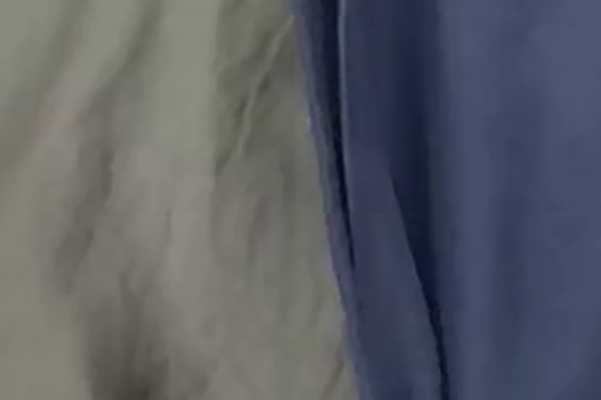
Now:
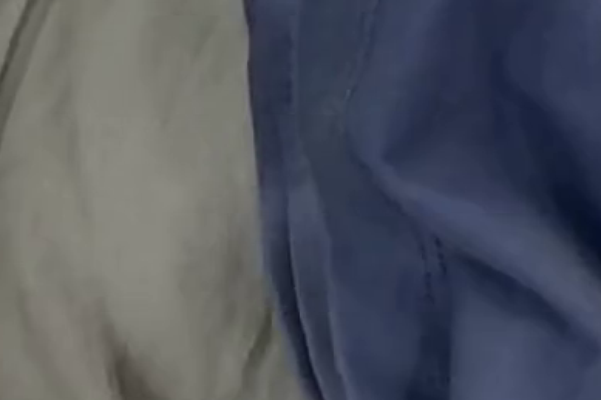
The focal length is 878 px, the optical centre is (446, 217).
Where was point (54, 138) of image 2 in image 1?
out of view
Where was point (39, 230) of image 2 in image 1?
out of view
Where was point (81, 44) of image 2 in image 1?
out of view
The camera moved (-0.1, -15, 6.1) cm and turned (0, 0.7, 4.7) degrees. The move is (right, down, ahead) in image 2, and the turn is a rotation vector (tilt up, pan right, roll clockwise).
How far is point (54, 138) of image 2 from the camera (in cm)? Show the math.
Same point in image 1: out of view, so can't triangulate
Estimated depth ≈ 21.1 cm
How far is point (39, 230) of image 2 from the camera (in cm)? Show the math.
Same point in image 1: out of view, so can't triangulate
Estimated depth ≈ 19.9 cm
